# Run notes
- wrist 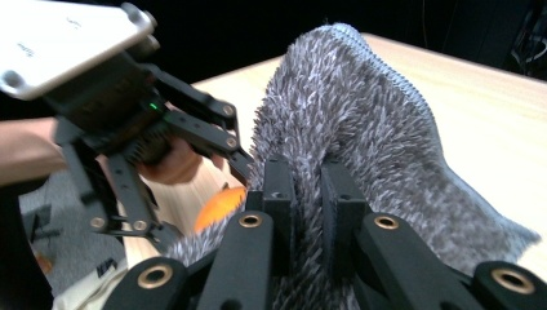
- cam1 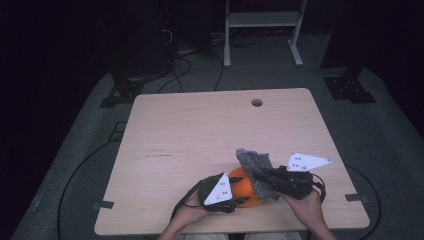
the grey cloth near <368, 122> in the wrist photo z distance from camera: 10 cm
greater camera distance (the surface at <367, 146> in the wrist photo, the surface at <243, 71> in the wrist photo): the surface at <243, 71> in the wrist photo
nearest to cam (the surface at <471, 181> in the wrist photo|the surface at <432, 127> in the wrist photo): the surface at <432, 127> in the wrist photo
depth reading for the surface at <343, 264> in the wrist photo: 8 cm
